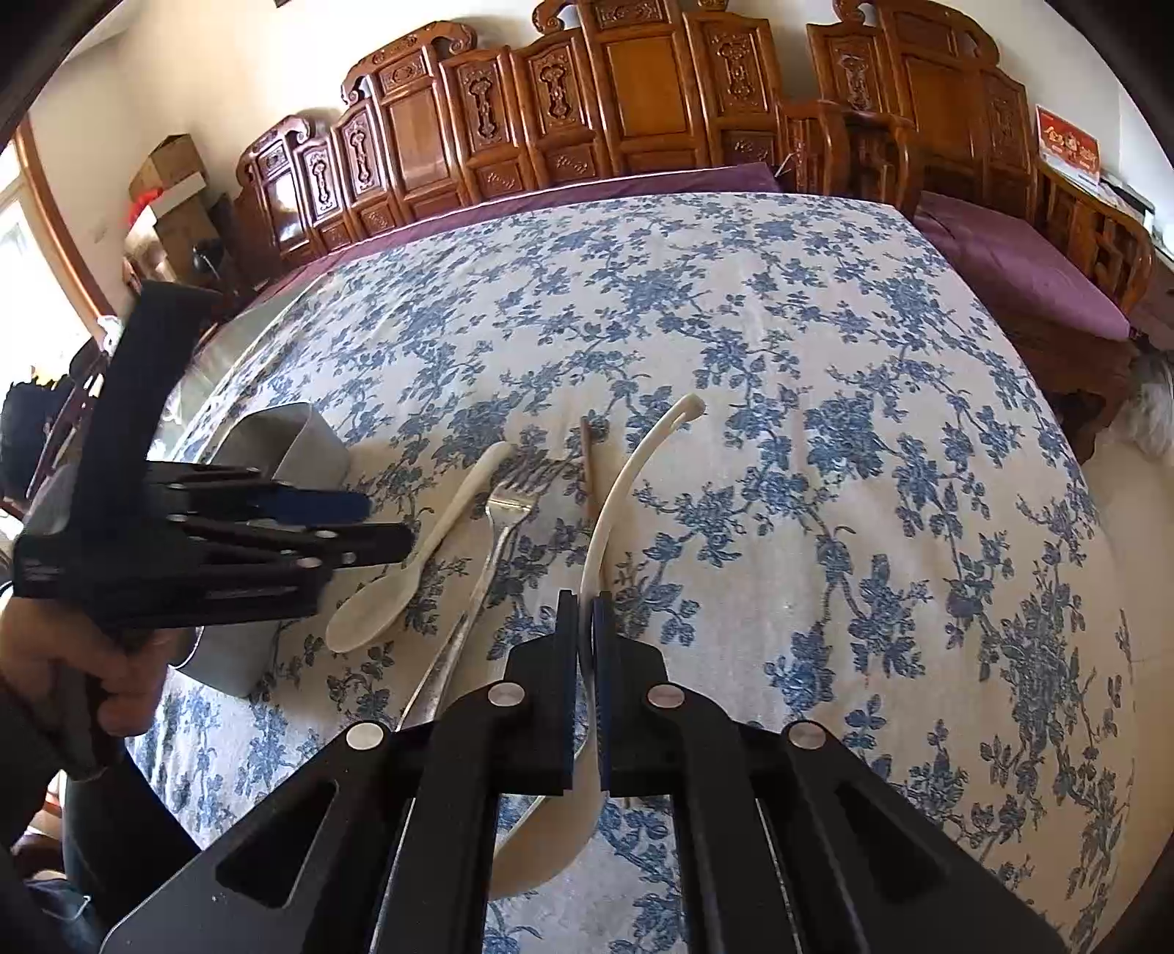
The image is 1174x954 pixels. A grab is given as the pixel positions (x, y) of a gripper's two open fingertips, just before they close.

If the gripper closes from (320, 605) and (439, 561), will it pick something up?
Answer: No

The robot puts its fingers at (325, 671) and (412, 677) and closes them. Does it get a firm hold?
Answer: No

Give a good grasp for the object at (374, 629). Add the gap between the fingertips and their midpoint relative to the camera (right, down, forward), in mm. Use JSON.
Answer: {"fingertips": [[319, 652], [445, 608]], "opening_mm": 85, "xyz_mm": [-108, 72, 211]}

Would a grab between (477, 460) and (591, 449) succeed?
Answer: No

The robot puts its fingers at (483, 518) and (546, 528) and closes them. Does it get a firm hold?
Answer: Yes

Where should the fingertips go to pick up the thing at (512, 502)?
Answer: [[477, 520], [557, 512]]

